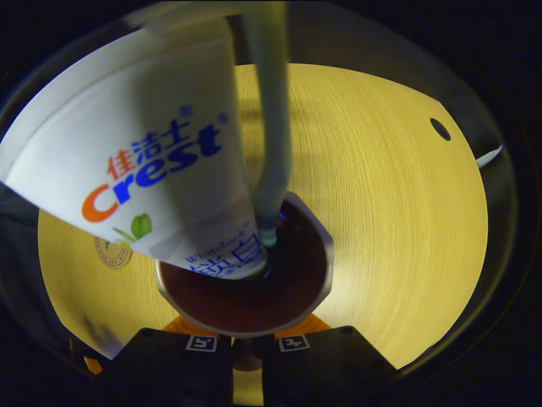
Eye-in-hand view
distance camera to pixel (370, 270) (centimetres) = 15
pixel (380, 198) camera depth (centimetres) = 17
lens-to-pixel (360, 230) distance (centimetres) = 16
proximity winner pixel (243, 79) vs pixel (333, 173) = pixel (333, 173)
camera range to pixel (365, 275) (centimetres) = 15
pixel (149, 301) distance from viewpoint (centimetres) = 15
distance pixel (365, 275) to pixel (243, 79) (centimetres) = 33
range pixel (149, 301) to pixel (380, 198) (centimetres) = 30
